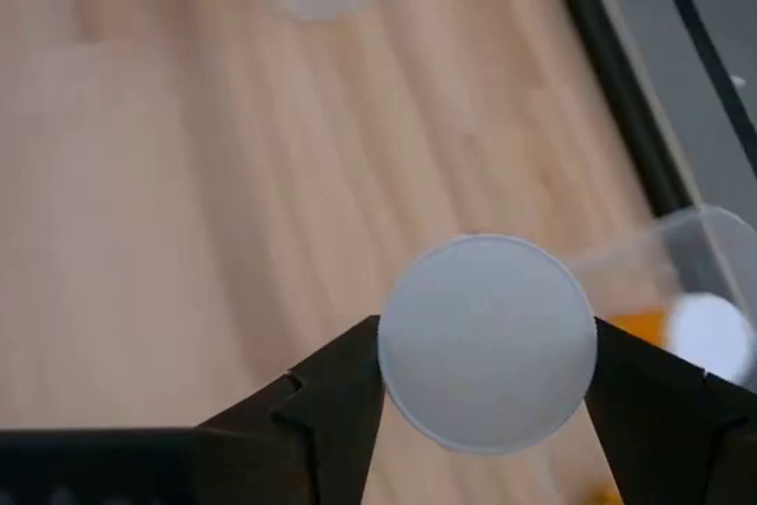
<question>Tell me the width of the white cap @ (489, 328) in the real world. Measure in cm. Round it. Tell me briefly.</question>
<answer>The white cap @ (489, 328) is roughly 4 centimeters across.</answer>
